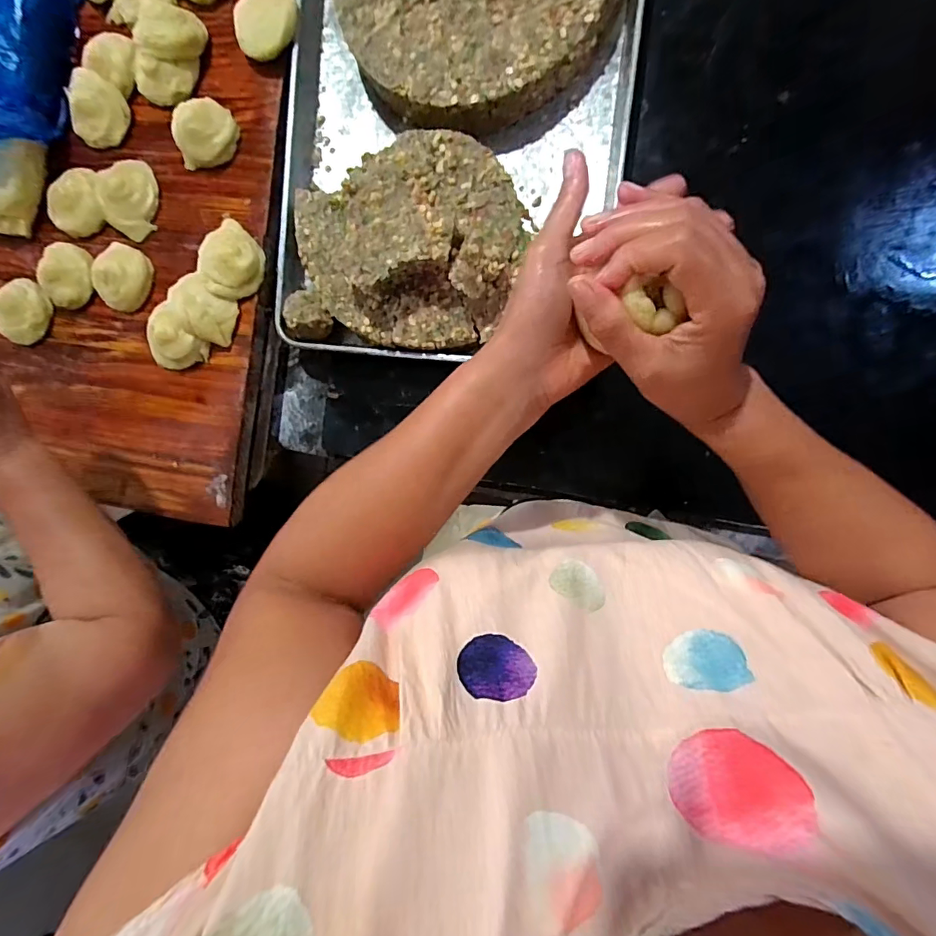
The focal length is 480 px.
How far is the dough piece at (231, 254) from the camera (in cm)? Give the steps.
Endpoints: (206, 235), (256, 292)
Real size ≈ 9.5 cm
Apparent size = √((256 − 206)² + (292 − 235)²) = 76 px
Distance from the camera = focal length × real size ÷ apparent size = 480 × 9.5 ÷ 76 = 60.0 cm
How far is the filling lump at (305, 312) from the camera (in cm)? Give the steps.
Endpoints: (308, 290), (308, 342)
Real size ≈ 6.5 cm
Apparent size = 342 − 290 = 52 px
Distance from the camera = focal length × real size ÷ apparent size = 480 × 6.5 ÷ 52 = 60.0 cm
